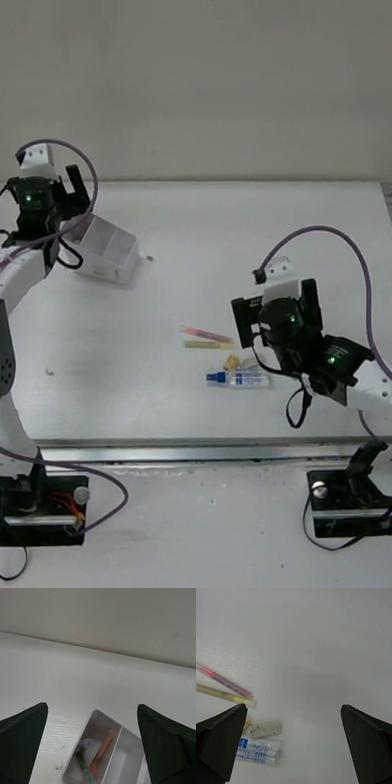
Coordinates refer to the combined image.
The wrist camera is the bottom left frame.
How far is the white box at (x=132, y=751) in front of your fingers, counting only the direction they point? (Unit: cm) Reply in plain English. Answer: In the pointing direction, the distance still to close between the jaws and the white box at (x=132, y=751) is 1.5 cm.
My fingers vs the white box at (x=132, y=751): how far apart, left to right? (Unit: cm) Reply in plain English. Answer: The lateral offset of the white box at (x=132, y=751) from the gripper fingertips is 7.0 cm to the right.
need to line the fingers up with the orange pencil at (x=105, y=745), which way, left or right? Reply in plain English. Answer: From the hand's current position, the orange pencil at (x=105, y=745) is to the right.
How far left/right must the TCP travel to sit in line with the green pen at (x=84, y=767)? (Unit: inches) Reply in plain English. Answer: The left/right gap between the gripper fingers and the green pen at (x=84, y=767) measures 0.5 in to the left.
